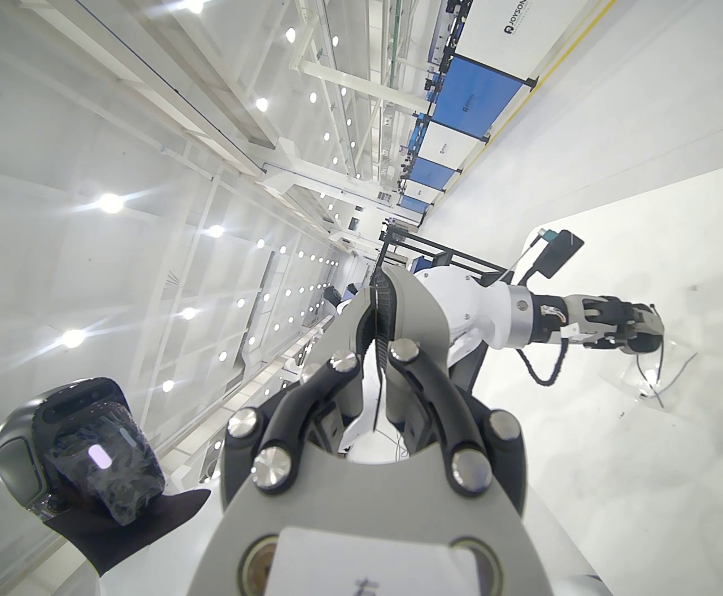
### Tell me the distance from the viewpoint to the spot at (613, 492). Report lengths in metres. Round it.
0.4 metres.

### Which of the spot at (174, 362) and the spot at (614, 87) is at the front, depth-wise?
The spot at (614, 87).

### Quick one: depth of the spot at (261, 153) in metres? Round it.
4.4 metres.

